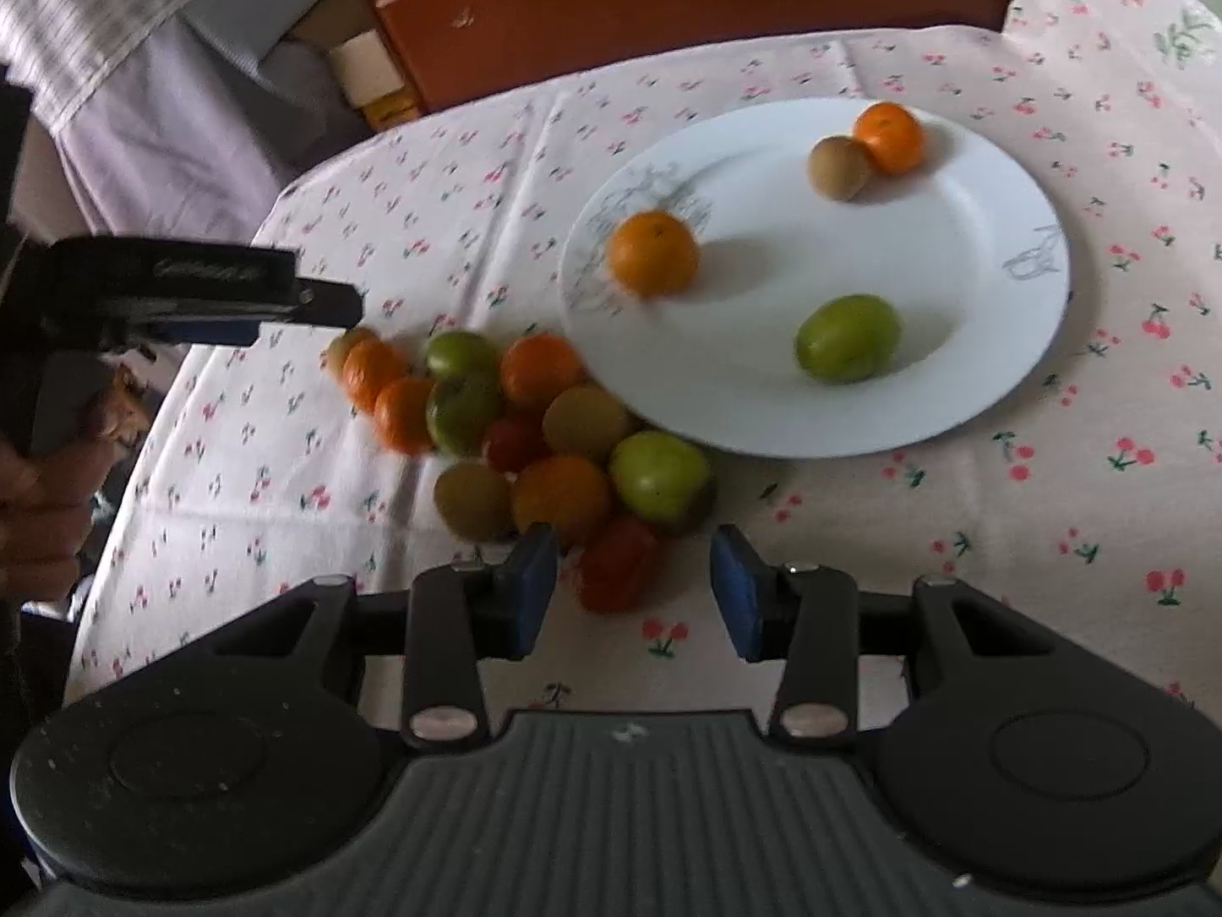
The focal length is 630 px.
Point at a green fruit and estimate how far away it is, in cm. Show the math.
Location: (849, 339)
Endpoints: (835, 300), (861, 379)
Size in the image = sqrt((861 - 835)**2 + (379 - 300)**2) = 83 px
Actual size ~ 2.6 cm
Depth = focal length * actual size / size in the image = 630 * 2.6 / 83 = 19.7 cm
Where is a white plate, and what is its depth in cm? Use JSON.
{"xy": [962, 243], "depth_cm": 22.1}
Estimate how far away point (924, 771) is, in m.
0.046
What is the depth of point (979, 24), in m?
0.316
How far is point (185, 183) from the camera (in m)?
0.525
